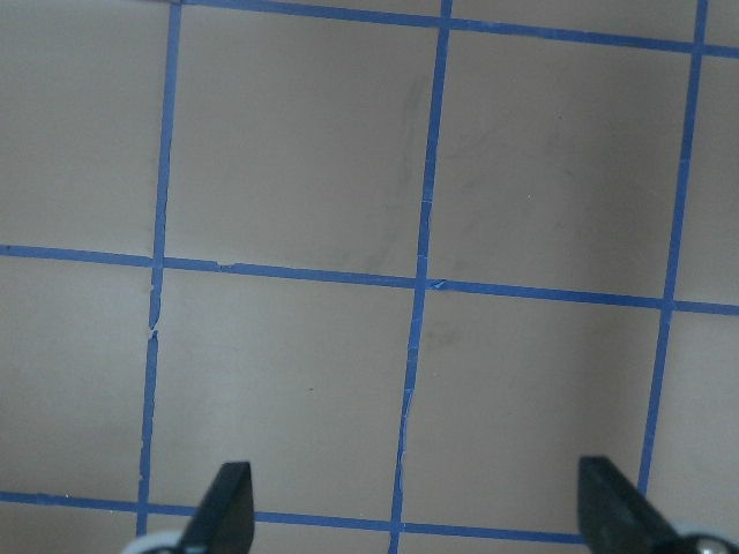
The estimated depth of the spot at pixel <454, 476> from the camera is 51.7 centimetres.
The estimated depth of the spot at pixel <57, 423> from the camera is 50.3 centimetres.
The estimated depth of the spot at pixel <28, 477> from the camera is 50.7 centimetres.
The estimated depth of the spot at pixel <426, 157> from the camera is 49.4 centimetres.
The estimated depth of the spot at pixel <92, 389> from the camera is 50.2 centimetres.
The estimated depth of the spot at pixel <290, 231> from the camera is 49.6 centimetres.
Seen from the camera, the spot at pixel <476, 226> lies at a depth of 50.0 centimetres.
Between the spot at pixel <454, 476> and the spot at pixel <57, 423>, the distance is 38.0 centimetres.
